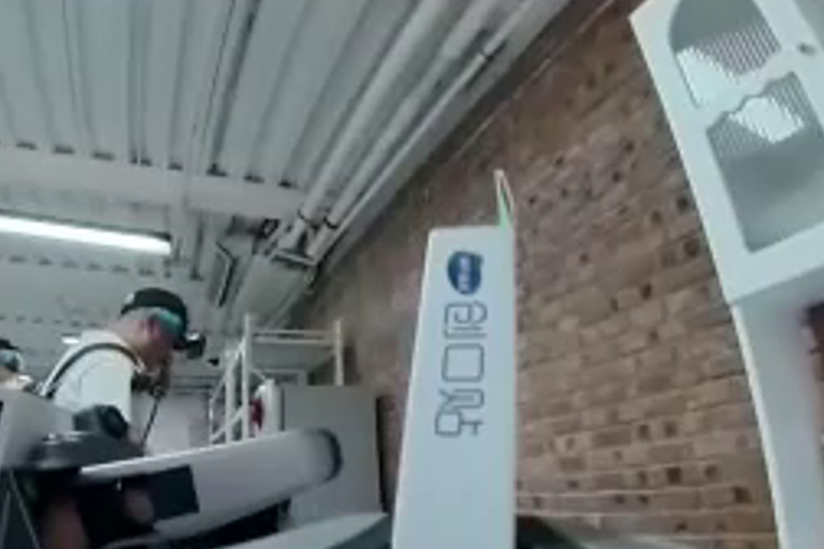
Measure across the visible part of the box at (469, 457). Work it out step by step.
Actual span: about 2.4 cm
Endpoints: (401, 456), (516, 458)
Span in the image = sqrt((516 - 401)^2 + (458 - 456)^2) = 115 px
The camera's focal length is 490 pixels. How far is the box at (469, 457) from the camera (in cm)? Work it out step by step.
Distance = focal length * actual span / span in the image = 490 * 2.4 / 115 = 10.2 cm
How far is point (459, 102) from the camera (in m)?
2.200
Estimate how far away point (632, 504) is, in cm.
122.8
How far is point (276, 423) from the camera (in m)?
2.274
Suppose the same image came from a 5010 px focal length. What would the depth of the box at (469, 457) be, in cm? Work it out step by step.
Distance = focal length * actual span / span in the image = 5010 * 2.4 / 115 = 104.6 cm
